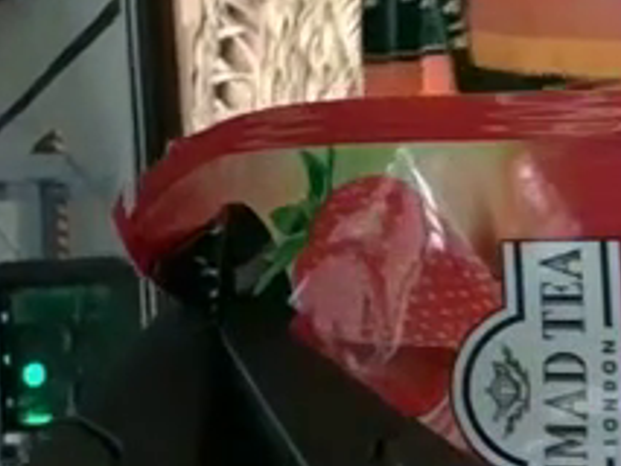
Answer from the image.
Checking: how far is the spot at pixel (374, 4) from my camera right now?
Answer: 16.4 cm.
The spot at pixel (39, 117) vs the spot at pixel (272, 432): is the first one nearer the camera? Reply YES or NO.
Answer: NO.
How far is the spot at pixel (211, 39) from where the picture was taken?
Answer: 39.0 cm.
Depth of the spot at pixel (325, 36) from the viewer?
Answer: 31.2 cm.
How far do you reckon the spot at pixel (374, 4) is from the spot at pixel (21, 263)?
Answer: 252.9 cm.
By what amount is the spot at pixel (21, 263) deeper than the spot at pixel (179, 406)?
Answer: 247.7 cm.
